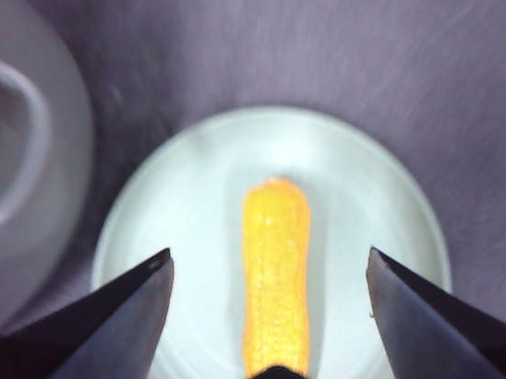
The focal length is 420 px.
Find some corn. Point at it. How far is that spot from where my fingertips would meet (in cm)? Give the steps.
Where the fingertips would meet: at (271, 258), depth ~ 13.4 cm
Corn: at (276, 272), depth ~ 22.3 cm
Forward = object depth - fingertip depth = 22.3 - 13.4 = 8.9 cm
Right of the fingertips ~ 0.3 cm
Down from the fingertips ~ 2.5 cm
Distance = sqrt(forward**2 + right**2 + down**2) = sqrt(8.9**2 + 0.3**2 + 2.5**2) = 9.2 cm
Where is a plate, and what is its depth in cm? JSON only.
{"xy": [385, 189], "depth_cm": 25.4}
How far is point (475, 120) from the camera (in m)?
0.277
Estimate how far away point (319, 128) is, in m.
0.257
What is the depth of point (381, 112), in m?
0.282
